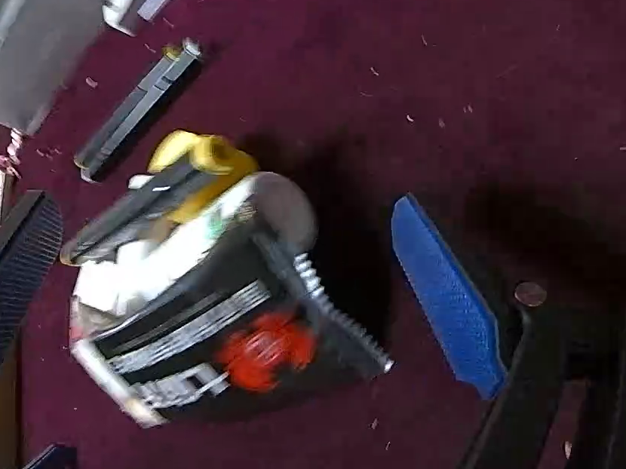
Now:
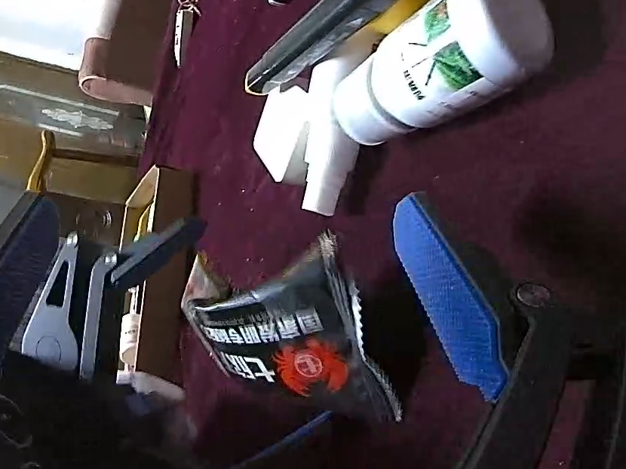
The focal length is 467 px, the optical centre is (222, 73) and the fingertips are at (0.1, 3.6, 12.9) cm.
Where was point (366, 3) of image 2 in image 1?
[165, 199]
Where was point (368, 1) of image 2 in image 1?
[166, 198]
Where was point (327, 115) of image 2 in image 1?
[134, 290]
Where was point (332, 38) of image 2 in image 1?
[138, 224]
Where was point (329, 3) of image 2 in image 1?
[138, 195]
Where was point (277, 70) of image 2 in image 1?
[92, 247]
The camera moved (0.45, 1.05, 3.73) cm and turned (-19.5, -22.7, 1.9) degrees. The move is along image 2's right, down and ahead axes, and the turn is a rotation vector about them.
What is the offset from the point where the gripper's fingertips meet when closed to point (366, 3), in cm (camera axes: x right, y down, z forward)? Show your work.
Match in image 1: (165, 199)
Lens distortion: too large to triangulate
Depth by eye: about 13.8 cm
Right of the camera: about 4.4 cm
Down from the camera: about -2.2 cm
Offset = (right, down, depth) - fingertips = (4.4, -2.2, 13.8) - (0.1, 3.6, 12.9) = (4.3, -5.8, 0.9) cm
Between the fingers? no
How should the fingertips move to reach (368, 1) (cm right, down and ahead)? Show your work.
Match in image 1: (166, 198)
Lens distortion: too large to triangulate
Depth by eye: about 13.7 cm
Right of the camera: about 4.5 cm
Down from the camera: about -2.2 cm
Offset = (right, down, depth) - fingertips = (4.5, -2.2, 13.7) - (0.1, 3.6, 12.9) = (4.4, -5.8, 0.8) cm
Between the fingers? no
